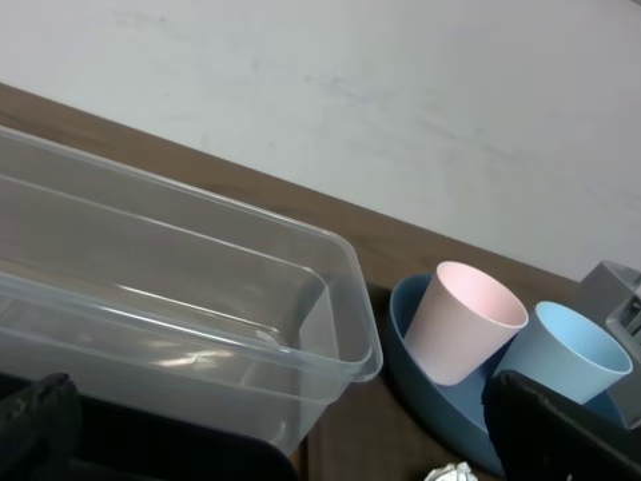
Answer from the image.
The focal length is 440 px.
[request] Lateral offset direction of the light blue cup near 565,353 relative to the TCP: left or right?
[reply] Right.
[request] How far into the scene is the light blue cup near 565,353, counting from the camera (centimeters)?
[reply] 31.6 cm.
